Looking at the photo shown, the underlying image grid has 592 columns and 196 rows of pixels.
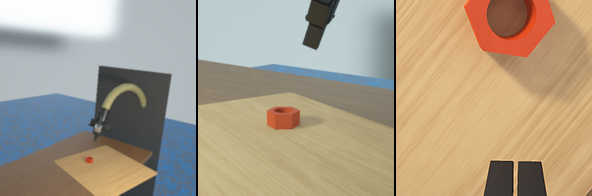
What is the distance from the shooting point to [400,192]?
0.205m

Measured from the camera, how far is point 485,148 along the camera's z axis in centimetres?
20.5

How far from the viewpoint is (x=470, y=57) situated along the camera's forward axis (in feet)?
0.622

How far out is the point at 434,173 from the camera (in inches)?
8.06

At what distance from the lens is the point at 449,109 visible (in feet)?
0.642

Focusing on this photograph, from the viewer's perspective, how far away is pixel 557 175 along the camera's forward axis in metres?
0.216
